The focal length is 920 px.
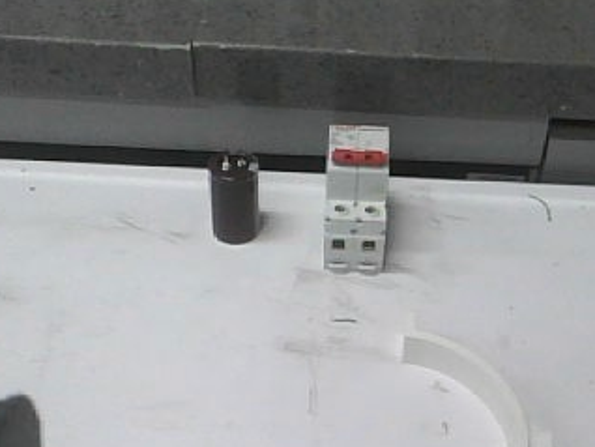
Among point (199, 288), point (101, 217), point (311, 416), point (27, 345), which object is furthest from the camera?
point (101, 217)

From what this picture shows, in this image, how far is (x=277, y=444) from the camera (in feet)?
1.483

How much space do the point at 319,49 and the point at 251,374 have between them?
0.199m

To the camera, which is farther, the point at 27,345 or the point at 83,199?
the point at 83,199

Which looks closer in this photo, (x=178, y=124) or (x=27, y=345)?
(x=27, y=345)

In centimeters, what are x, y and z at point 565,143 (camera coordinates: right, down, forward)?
(17.5, -5.3, 59.6)

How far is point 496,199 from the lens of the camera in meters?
0.598

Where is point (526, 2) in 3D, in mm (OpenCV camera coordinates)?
(151, -145, 600)

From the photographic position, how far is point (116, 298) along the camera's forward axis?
528 millimetres

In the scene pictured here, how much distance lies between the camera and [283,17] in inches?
22.94

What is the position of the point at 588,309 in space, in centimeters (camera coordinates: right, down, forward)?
(16.6, 4.9, 52.2)

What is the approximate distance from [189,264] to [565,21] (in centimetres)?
28.2

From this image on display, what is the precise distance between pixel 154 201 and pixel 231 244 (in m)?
0.066

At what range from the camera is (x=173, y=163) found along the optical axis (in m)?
0.629

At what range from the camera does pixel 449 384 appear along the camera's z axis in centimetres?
48.1

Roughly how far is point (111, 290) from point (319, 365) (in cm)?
13.1

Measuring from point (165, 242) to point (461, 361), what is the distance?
0.198 metres

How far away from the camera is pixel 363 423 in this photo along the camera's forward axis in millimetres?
462

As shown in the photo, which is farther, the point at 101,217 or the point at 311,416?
the point at 101,217

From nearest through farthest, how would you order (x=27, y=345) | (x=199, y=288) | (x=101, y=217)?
(x=27, y=345) < (x=199, y=288) < (x=101, y=217)

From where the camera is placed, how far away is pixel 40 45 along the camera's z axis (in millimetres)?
563

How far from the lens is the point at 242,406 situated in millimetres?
470

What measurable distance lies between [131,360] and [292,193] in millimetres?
164
